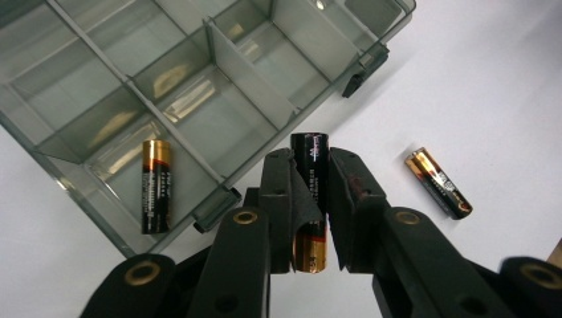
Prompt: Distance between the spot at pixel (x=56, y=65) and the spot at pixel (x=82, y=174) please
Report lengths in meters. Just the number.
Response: 0.069

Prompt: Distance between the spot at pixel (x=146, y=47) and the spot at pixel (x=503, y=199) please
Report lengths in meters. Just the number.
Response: 0.252

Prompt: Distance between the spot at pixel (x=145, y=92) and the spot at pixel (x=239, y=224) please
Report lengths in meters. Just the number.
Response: 0.110

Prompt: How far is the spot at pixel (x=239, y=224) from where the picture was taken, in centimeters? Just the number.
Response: 6.5

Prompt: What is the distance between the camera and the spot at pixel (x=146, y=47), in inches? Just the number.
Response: 6.8

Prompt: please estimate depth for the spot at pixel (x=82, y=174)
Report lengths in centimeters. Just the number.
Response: 14.5

